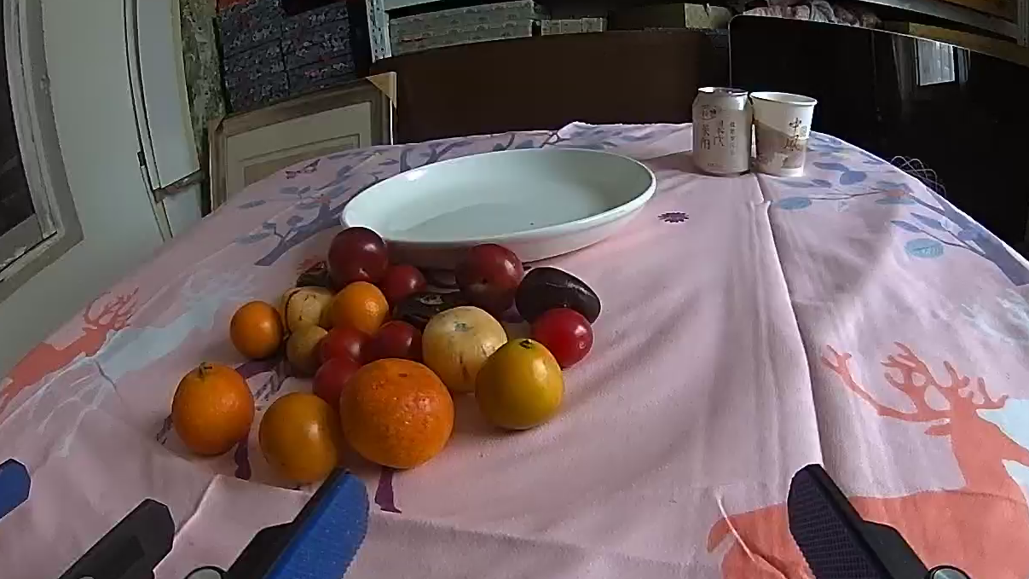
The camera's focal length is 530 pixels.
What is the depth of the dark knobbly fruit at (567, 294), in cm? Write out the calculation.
Actual size ≈ 4.2 cm
Edge pixels: (516, 295), (596, 294)
Apparent size = √((596 − 516)² + (295 − 294)²) = 80 px
Depth = focal length × actual size / apparent size = 530 × 4.2 / 80 = 27.8 cm
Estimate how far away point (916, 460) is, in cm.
18.1
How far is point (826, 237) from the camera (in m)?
0.370
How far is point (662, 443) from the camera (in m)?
0.207
